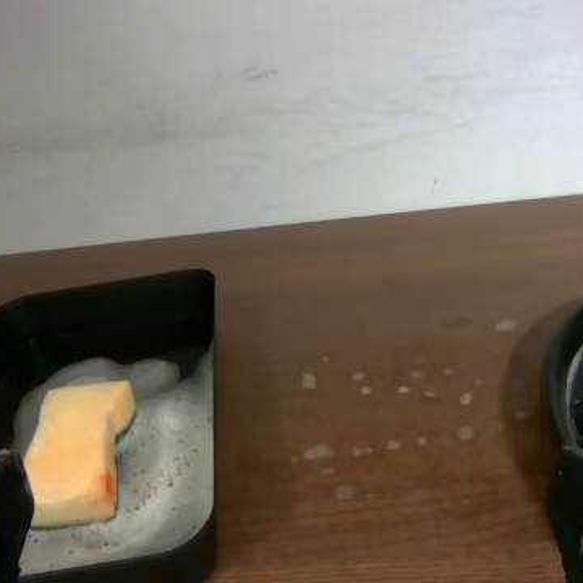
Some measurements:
* **the soapy rectangular tray @ <127, 321> distance from fingertips:** 38.1 centimeters.
